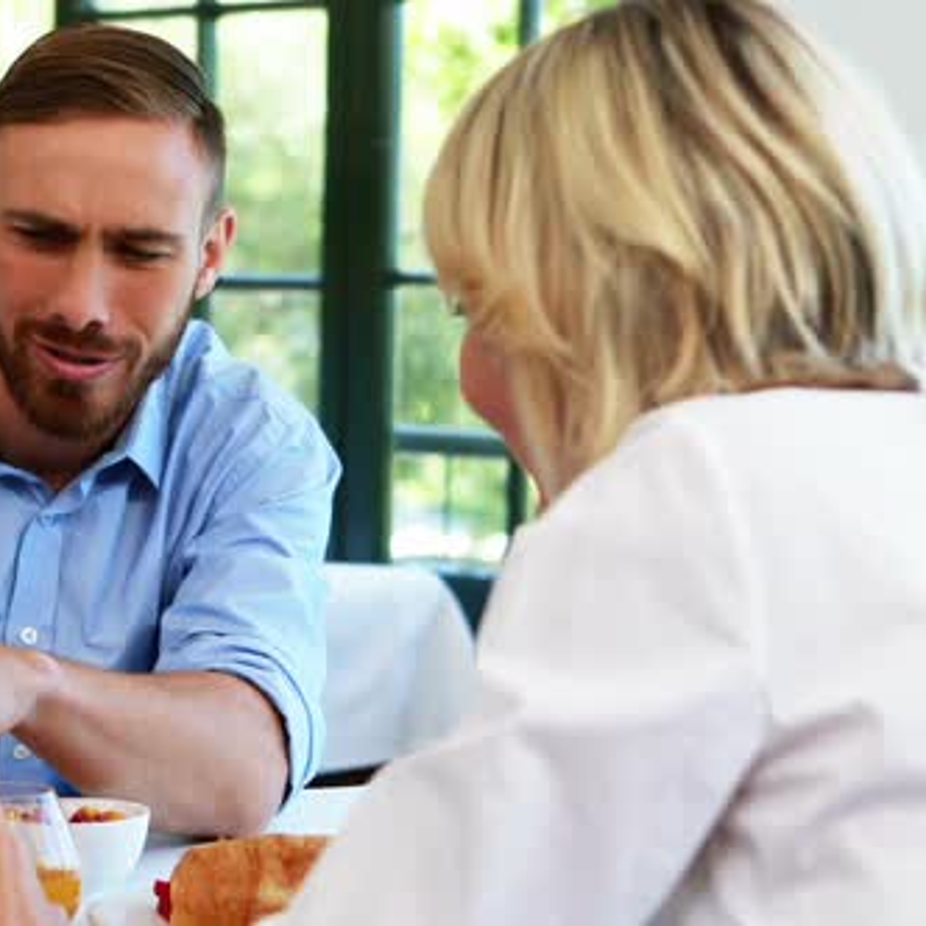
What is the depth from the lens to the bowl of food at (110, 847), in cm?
151.2
